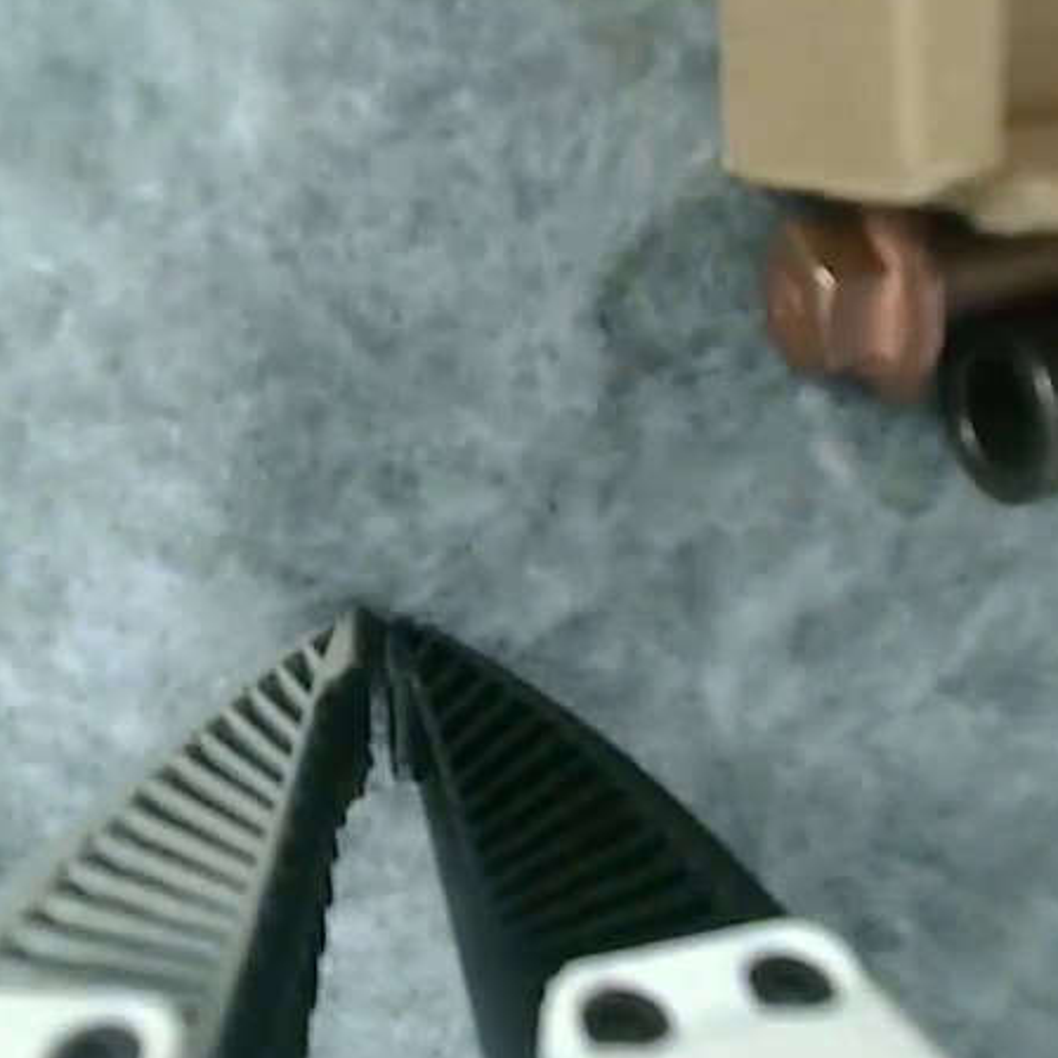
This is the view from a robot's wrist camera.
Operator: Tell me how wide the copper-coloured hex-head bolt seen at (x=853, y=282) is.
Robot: 0.6 inches wide.
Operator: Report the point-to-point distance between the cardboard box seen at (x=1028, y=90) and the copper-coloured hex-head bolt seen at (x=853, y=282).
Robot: roughly 1.0 inches
